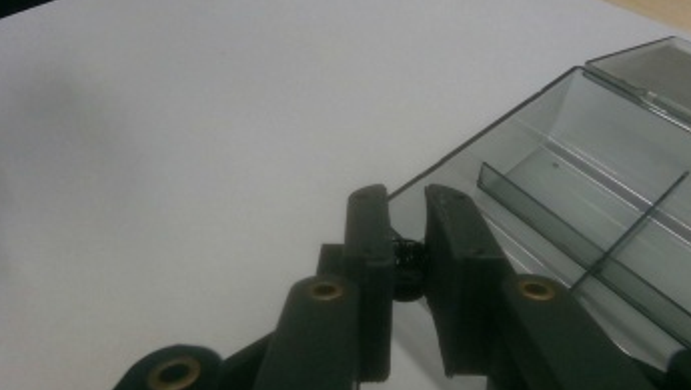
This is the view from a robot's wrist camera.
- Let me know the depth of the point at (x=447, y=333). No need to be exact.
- 8cm.
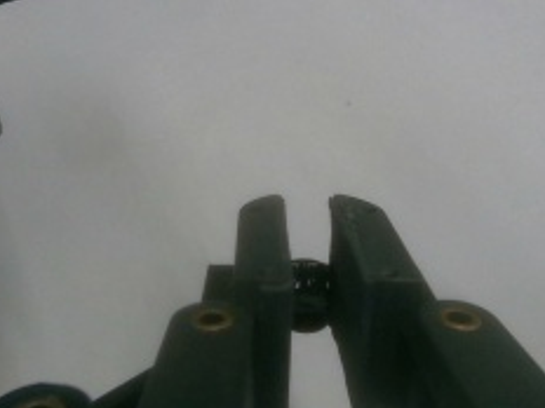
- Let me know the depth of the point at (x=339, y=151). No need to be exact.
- 21cm.
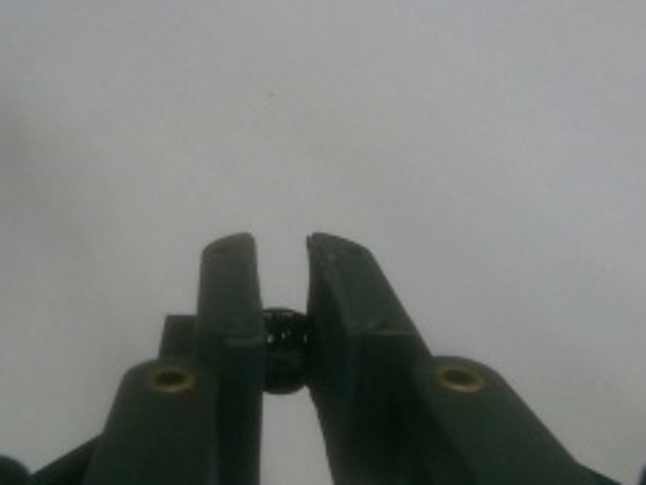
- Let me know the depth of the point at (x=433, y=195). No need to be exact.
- 21cm.
